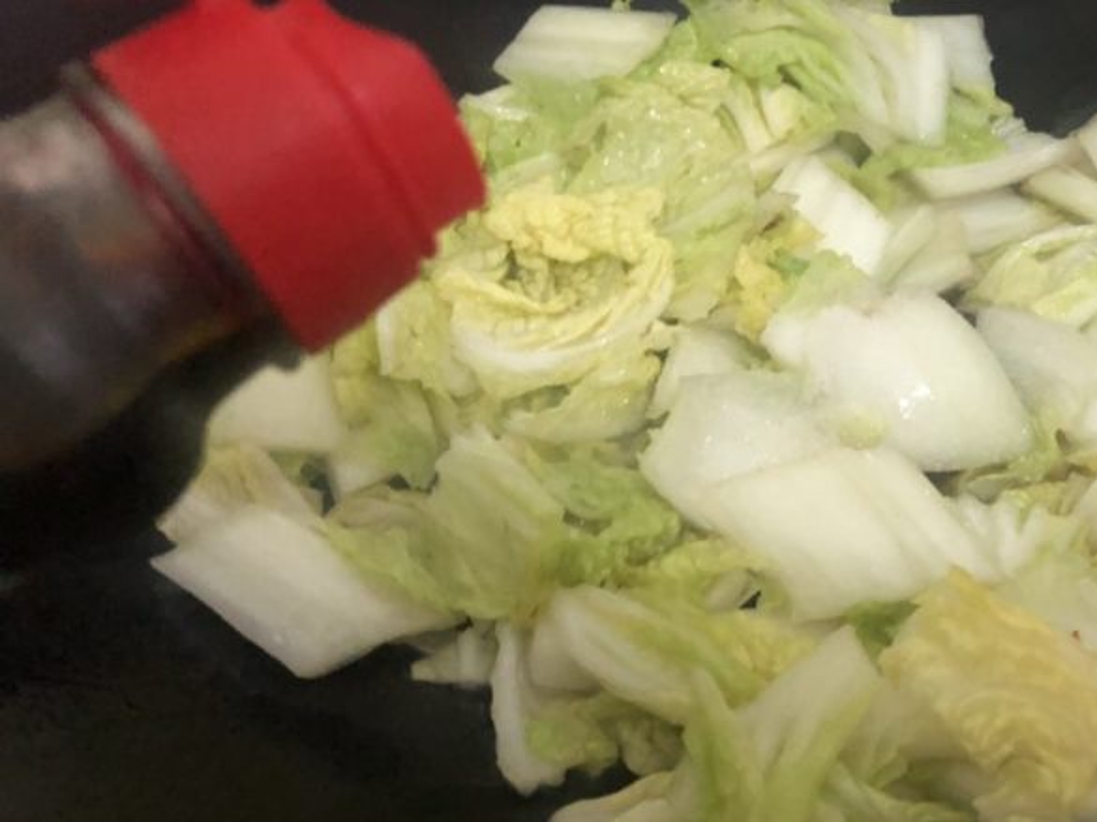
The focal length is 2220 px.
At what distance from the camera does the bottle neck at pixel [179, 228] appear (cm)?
23.8
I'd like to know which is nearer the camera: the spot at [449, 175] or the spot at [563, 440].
spot at [449, 175]
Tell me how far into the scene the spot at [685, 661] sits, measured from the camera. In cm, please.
31.4
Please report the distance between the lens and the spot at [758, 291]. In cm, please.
35.4
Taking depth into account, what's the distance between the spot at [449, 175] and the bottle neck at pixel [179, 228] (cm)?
2.9
